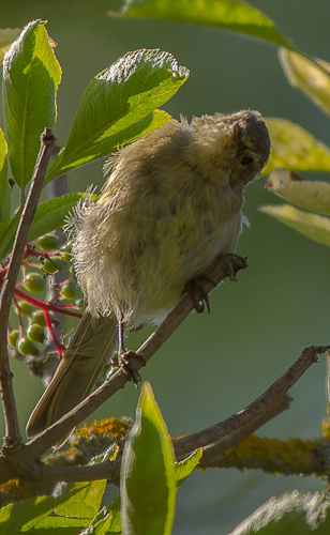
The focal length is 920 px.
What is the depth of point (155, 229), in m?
0.291
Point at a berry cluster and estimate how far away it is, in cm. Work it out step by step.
Pixel: (42, 308)
Edge pixels: (31, 355), (54, 233)
Span in the image = √((54 − 31)² + (355 − 233)²) = 124 px
True span ≈ 3.5 cm
Depth = focal length × true span ÷ span in the image = 920 × 3.5 ÷ 124 = 26.0 cm
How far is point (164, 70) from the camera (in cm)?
20.6
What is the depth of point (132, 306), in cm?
31.7
